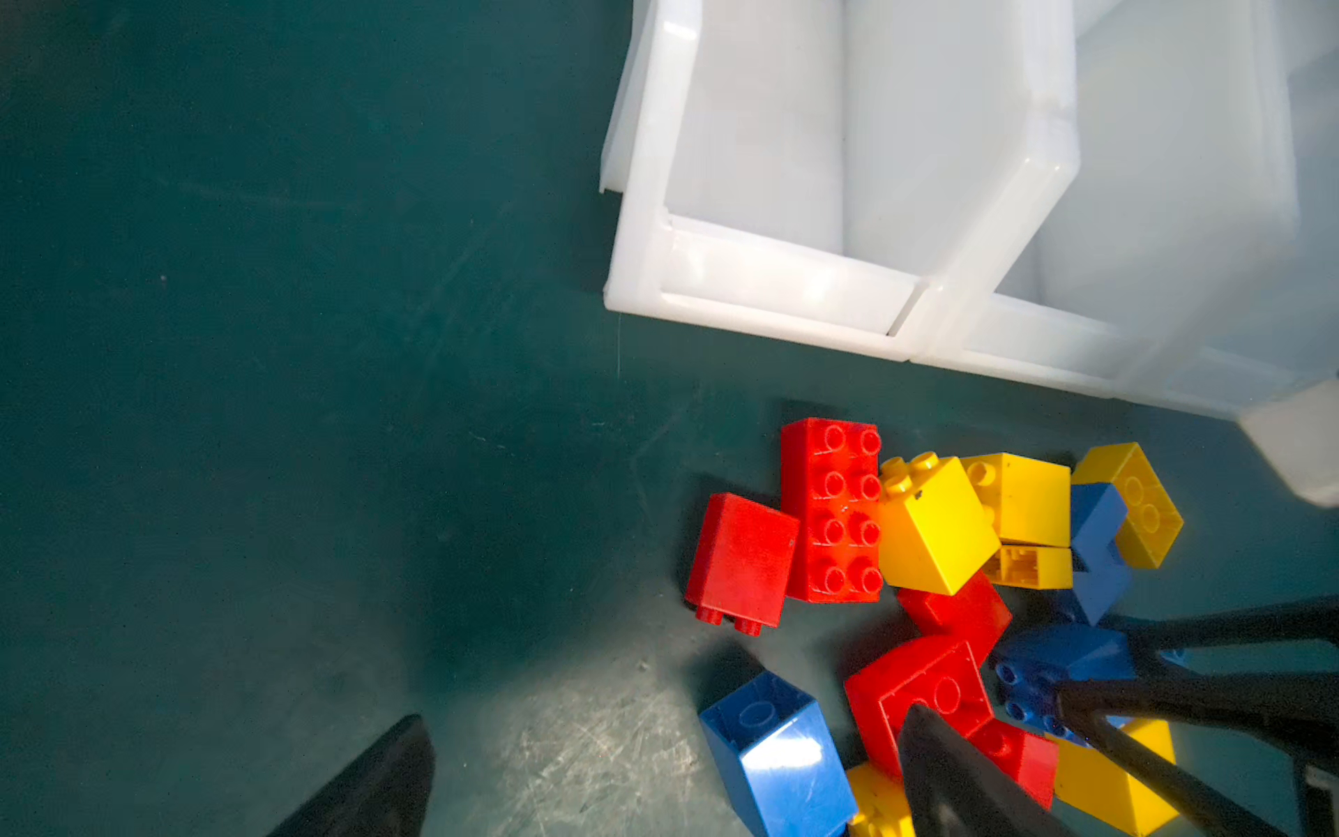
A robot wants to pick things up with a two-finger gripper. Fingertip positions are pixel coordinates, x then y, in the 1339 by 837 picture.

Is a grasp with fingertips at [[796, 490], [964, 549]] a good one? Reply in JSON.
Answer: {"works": false, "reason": "too_narrow"}

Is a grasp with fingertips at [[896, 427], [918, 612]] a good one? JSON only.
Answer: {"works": true}

